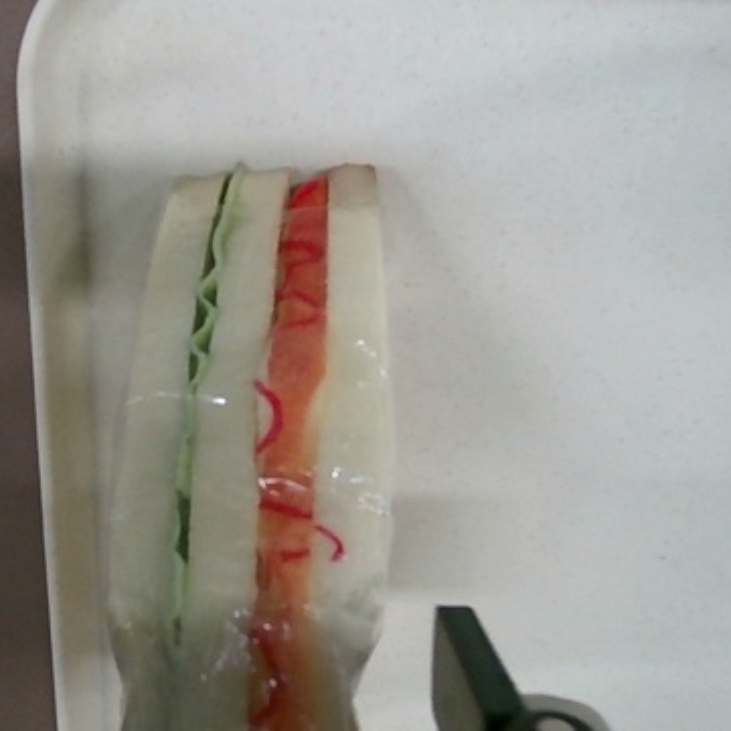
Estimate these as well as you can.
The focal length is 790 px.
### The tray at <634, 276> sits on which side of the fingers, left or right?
right

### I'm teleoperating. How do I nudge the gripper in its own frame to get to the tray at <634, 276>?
right 98 mm, up 69 mm, forward 34 mm

